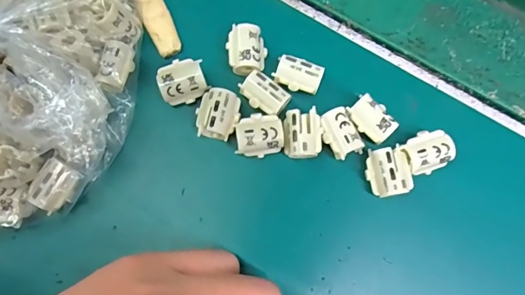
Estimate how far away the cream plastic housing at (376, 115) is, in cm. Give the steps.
Edges: (356, 102), (390, 135)
Real span ≈ 2.2 cm
Span in the image = √((390 - 356)² + (135 - 102)²) = 47 px
Focal length ≈ 410 px
Depth = focal length × real span / span in the image = 410 × 2.2 / 47 = 19.2 cm
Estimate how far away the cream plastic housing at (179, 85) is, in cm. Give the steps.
Edges: (156, 81), (206, 81)
Real span ≈ 2.4 cm
Span in the image = 206 - 156 = 50 px
Depth = focal length × real span / span in the image = 410 × 2.4 / 50 = 19.7 cm
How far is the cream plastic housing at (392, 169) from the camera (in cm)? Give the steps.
Edges: (389, 146), (389, 196)
Real span ≈ 2.3 cm
Span in the image = 196 - 146 = 50 px
Depth = focal length × real span / span in the image = 410 × 2.3 / 50 = 18.9 cm
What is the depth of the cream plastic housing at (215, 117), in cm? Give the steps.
Edges: (218, 87), (219, 139)
Real span ≈ 2.5 cm
Span in the image = √((219 - 218)² + (139 - 87)²) = 52 px
Depth = focal length × real span / span in the image = 410 × 2.5 / 52 = 19.7 cm
